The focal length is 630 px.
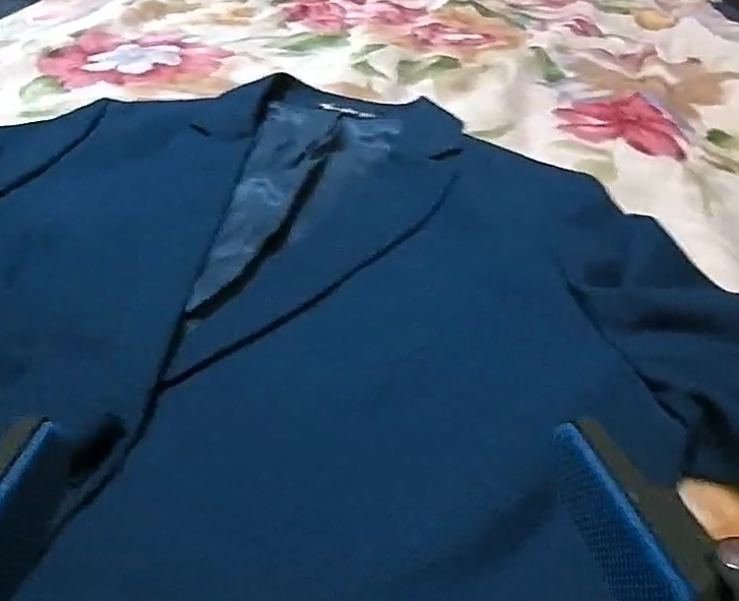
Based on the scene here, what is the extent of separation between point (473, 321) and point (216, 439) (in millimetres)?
117

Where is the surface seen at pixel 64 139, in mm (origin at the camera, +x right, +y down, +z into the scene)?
(-189, -98, 360)

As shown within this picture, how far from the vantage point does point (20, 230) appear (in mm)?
295

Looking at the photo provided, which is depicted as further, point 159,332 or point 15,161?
point 15,161

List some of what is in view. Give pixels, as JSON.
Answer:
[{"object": "floral bedspread", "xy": [516, 36]}]

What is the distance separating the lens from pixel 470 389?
24.4 cm

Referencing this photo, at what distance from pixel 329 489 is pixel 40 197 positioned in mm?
232

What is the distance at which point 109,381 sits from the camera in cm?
22.7

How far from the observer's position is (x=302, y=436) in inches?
8.84

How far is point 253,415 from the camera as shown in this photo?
22.9 centimetres

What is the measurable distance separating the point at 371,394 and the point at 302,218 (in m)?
0.117

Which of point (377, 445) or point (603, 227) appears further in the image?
point (603, 227)

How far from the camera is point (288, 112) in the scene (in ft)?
1.352

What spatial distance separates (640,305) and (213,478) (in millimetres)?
188

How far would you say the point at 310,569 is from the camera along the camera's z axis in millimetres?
186

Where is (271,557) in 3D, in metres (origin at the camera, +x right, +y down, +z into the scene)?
(-0.028, 0.080, 0.187)

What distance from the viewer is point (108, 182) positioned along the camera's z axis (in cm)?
33.2

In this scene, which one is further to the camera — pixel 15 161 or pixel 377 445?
pixel 15 161
